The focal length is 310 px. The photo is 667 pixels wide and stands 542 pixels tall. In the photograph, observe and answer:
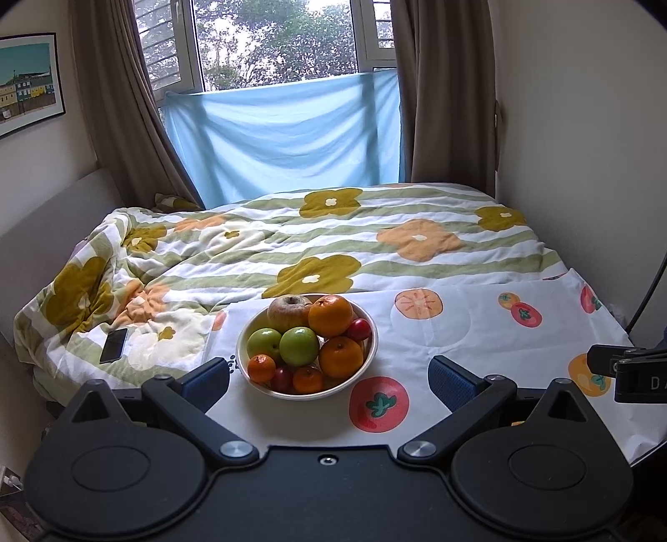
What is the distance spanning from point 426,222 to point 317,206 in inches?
18.72

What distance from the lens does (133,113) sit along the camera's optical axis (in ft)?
4.054

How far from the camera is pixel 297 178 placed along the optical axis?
5.510ft

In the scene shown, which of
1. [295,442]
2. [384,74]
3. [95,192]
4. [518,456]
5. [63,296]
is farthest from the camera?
[384,74]

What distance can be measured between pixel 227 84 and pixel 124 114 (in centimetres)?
61.0

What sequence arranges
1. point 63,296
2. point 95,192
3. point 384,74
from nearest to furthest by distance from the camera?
point 63,296, point 95,192, point 384,74

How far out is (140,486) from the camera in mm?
43

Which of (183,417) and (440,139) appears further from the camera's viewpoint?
(440,139)

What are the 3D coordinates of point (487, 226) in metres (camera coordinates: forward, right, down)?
(1.065, 0.610, -0.242)

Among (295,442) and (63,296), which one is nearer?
(295,442)

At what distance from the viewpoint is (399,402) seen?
370mm

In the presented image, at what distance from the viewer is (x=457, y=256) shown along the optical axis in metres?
0.941

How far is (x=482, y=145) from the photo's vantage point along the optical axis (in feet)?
4.556

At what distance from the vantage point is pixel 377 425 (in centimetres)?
34.8

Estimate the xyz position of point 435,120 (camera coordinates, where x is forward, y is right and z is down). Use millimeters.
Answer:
(1333, 541, -847)

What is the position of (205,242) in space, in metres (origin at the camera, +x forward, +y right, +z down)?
(1.156, -0.483, -0.187)

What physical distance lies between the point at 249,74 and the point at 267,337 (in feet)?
5.174

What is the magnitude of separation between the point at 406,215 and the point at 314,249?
403 millimetres

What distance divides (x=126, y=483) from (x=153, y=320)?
0.956 metres

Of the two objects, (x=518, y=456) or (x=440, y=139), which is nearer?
(x=518, y=456)

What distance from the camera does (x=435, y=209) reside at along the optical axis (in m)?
1.186

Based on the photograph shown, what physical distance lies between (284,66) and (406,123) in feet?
2.371

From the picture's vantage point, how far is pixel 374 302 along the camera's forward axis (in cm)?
52.8
